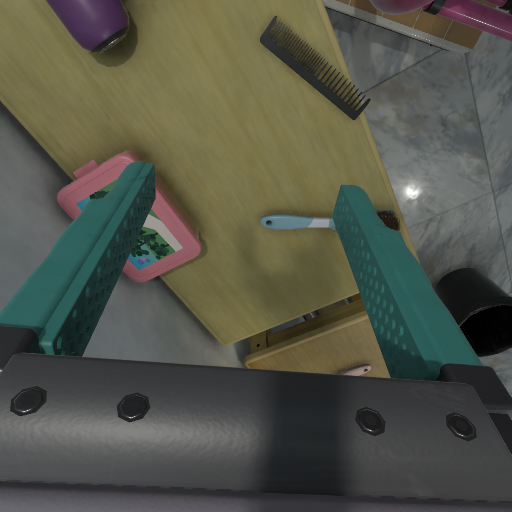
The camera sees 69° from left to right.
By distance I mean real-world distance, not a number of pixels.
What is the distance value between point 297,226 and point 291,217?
0.020m

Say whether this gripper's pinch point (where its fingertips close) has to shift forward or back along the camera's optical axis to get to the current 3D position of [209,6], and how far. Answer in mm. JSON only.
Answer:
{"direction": "forward", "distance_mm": 297}

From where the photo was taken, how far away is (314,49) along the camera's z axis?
49.0cm

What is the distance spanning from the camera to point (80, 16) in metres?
0.407

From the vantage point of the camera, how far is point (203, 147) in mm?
566

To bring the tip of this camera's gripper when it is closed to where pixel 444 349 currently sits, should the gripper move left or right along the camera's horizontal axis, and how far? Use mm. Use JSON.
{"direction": "right", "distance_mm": 48}

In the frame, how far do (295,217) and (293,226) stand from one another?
0.017 meters

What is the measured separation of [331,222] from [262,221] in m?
0.118

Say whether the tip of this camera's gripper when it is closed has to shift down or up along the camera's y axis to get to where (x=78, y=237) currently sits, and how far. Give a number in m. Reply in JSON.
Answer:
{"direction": "down", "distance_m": 0.024}

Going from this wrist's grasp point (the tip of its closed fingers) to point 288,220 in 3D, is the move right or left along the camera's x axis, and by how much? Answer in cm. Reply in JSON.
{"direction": "right", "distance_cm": 5.9}

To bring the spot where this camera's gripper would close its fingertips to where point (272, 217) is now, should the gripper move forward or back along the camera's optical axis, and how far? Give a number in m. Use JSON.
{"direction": "forward", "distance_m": 0.459}

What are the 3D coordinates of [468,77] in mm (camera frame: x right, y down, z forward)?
(703, -590, 1221)

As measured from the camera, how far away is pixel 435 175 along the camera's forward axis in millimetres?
1418

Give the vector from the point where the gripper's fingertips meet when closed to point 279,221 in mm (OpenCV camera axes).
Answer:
(44, -29, 461)

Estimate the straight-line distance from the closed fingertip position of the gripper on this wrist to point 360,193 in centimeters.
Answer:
4.9

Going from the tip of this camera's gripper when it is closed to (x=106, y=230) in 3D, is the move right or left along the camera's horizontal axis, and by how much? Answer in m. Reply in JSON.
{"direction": "left", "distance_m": 0.041}

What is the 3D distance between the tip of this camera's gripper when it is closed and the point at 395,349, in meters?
0.095

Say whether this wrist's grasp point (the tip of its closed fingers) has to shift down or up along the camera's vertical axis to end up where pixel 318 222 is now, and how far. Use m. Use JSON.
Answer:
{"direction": "up", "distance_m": 0.028}

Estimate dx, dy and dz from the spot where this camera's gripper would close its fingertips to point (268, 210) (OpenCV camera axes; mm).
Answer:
(25, -49, 464)

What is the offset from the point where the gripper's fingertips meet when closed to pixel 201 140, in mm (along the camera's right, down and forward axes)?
(-79, -146, 394)
